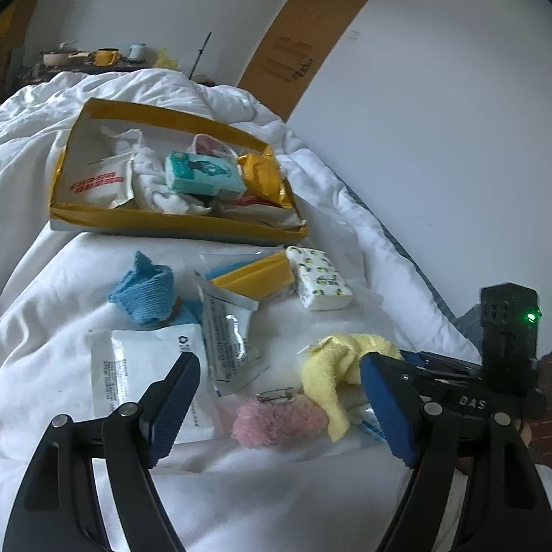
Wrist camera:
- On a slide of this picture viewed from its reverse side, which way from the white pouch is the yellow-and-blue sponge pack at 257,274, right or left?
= left
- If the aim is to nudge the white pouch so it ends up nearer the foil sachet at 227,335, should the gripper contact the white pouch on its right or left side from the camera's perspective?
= left
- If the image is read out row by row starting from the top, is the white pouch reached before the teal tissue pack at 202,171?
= no
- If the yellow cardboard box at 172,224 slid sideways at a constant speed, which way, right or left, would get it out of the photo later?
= right
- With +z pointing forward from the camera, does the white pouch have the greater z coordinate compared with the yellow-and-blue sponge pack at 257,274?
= no
